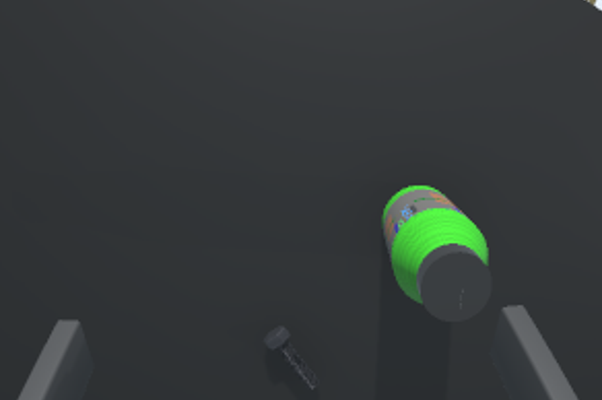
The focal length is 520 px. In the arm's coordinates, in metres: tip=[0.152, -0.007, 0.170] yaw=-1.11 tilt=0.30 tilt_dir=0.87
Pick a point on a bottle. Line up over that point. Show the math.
Bottle: at (440, 252)
Where the gripper would land: (326, 200)
Offset right in the image ≈ 0.051 m
Offset up in the image ≈ -0.001 m
Image right, in the arm's axes = (cos(yaw), sin(yaw)) = (cos(-1.11), sin(-1.11)) = (0.445, -0.896)
Image up, in the arm's axes = (-sin(yaw), cos(yaw)) = (0.896, 0.445)
Move = offset right * image right + offset up * image up = 0.051 * (0.445, -0.896) + (-0.001) * (0.896, 0.445) = (0.022, -0.046) m
New position = tip + move = (0.152, -0.007) + (0.022, -0.046) = (0.174, -0.053) m
Length of the move = sqrt(0.022^2 + (-0.046)^2) = 0.051 m
Already lined up (within 0.02 m)? 0.051 >= 0.02, so no
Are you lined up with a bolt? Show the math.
Bolt: at (291, 355)
Where the gripper would land: (326, 200)
Offset right in the image ≈ -0.023 m
Offset up in the image ≈ -0.101 m
Image right, in the arm's axes = (cos(yaw), sin(yaw)) = (cos(-1.11), sin(-1.11)) = (0.445, -0.896)
Image up, in the arm's axes = (-sin(yaw), cos(yaw)) = (0.896, 0.445)
Move = offset right * image right + offset up * image up = -0.023 * (0.445, -0.896) + (-0.101) * (0.896, 0.445) = (-0.101, -0.024) m
New position = tip + move = (0.152, -0.007) + (-0.101, -0.024) = (0.051, -0.031) m
Length of the move = sqrt((-0.101)^2 + (-0.024)^2) = 0.104 m
Lined up (within 0.02 m)? 0.104 >= 0.02, so no
